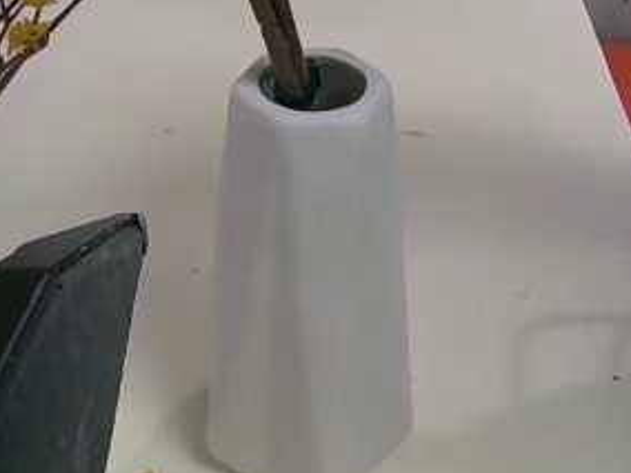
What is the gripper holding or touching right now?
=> Nothing, as far as can be seen.
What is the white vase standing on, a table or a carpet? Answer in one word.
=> Table
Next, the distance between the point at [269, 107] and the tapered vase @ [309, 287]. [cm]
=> 5.7 centimeters.
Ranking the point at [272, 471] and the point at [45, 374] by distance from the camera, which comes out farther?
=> The point at [272, 471].
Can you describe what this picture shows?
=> A white faceted object with a round opening stands on a pale surface with brown stems in it, with a dark gripper finger at the left and small yellow flowers in the top left corner.
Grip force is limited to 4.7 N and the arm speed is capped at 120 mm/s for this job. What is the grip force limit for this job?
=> The grip force limit is 4.7 N.
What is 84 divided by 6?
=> It's 14.
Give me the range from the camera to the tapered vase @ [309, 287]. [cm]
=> 25.8 centimeters.
